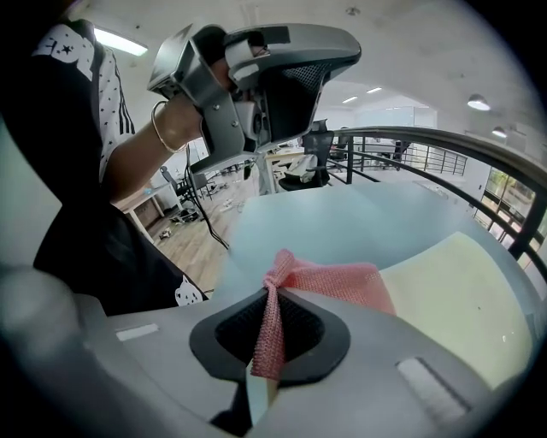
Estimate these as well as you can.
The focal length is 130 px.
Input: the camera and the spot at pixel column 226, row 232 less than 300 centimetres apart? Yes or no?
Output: yes
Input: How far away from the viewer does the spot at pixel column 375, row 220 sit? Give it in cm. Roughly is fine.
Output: 27 centimetres
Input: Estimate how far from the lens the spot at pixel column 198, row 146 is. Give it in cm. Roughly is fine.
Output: 390 centimetres
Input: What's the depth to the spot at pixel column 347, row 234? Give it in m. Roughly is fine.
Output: 0.25 metres
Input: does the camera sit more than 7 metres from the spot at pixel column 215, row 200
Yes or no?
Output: no
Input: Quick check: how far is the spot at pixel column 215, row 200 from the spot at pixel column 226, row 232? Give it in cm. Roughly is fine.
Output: 140 centimetres
